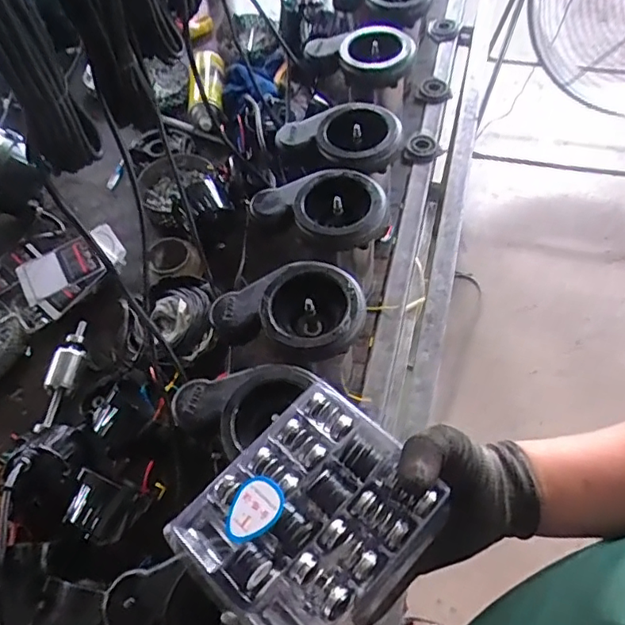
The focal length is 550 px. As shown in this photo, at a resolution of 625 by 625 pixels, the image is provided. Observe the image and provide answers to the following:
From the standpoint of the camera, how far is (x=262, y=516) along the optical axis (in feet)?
1.26

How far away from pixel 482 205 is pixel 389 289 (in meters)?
1.42

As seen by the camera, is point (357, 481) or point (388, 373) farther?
point (388, 373)

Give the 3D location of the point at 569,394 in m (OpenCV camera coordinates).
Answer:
(0.725, 0.232, 1.557)

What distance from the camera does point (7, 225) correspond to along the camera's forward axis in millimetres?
951

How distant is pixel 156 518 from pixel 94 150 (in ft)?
1.38

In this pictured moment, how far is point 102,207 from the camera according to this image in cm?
98.2

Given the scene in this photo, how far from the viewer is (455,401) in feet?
5.15

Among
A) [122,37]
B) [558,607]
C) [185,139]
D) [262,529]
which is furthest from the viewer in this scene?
[185,139]

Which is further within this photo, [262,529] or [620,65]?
[620,65]

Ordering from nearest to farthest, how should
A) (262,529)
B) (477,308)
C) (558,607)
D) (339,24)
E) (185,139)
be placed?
(558,607) < (262,529) < (185,139) < (339,24) < (477,308)

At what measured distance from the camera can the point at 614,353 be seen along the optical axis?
1587 millimetres

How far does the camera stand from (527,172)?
1.92 m

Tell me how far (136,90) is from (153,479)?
0.44m

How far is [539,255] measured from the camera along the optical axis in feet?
6.14

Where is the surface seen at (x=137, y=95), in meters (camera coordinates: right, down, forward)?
(-0.183, -0.227, 0.576)

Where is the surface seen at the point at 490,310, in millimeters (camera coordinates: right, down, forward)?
(563, -6, 1743)

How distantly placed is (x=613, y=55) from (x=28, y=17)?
2326 mm

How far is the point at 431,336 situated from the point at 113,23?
1.791 ft

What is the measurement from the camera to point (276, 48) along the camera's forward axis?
1110 mm

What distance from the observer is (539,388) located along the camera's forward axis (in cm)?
158.7

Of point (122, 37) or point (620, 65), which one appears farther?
point (620, 65)

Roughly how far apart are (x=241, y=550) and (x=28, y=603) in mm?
354
